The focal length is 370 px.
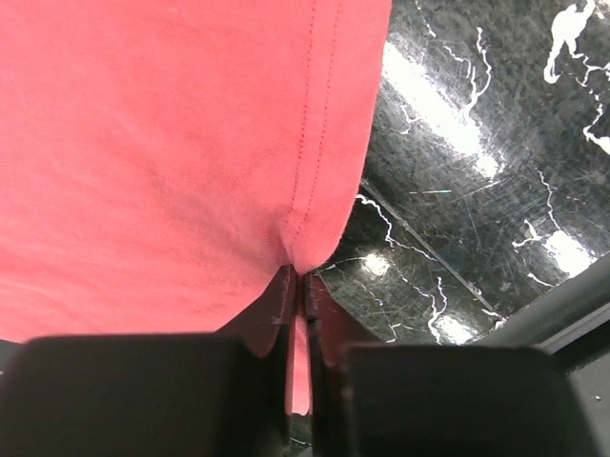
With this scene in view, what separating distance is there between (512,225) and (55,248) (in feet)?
0.589

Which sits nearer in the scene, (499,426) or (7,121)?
(499,426)

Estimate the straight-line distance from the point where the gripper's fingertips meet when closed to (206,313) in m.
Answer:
0.046

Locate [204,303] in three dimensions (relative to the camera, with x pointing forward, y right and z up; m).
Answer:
(0.158, -0.043, -0.030)

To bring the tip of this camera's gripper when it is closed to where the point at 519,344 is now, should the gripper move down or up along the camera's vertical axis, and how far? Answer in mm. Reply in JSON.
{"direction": "down", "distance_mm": 30}

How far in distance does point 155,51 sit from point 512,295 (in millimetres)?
160

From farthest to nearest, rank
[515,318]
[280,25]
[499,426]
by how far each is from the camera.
[515,318] → [280,25] → [499,426]

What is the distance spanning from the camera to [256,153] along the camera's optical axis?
0.128 metres

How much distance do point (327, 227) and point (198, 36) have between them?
7.6 cm

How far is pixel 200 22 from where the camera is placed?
11.1 cm

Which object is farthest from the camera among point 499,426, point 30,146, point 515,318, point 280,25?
point 515,318

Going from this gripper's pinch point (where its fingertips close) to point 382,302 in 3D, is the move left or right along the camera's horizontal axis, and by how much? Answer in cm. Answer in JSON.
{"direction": "right", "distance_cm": 3.4}

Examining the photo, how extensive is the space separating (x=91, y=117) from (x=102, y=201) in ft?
0.102

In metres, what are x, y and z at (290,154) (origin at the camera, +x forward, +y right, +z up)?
(0.127, -0.006, 0.026)

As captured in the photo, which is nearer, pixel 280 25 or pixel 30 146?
pixel 280 25

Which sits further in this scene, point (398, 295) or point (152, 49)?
point (398, 295)

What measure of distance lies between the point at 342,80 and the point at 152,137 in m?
0.067

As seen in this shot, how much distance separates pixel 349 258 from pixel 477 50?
0.083m

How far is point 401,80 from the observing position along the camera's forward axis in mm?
119

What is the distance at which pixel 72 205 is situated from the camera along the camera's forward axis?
141mm

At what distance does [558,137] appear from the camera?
124 millimetres

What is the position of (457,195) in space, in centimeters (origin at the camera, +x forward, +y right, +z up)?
(13.4, 5.5, 1.3)

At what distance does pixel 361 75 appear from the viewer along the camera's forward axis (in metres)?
0.117

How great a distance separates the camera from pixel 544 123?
0.122 meters

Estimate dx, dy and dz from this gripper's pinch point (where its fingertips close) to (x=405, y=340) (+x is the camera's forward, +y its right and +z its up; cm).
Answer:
(1.5, 4.6, -2.9)

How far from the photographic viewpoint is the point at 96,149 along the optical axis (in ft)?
0.430

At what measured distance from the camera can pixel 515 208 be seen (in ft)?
0.444
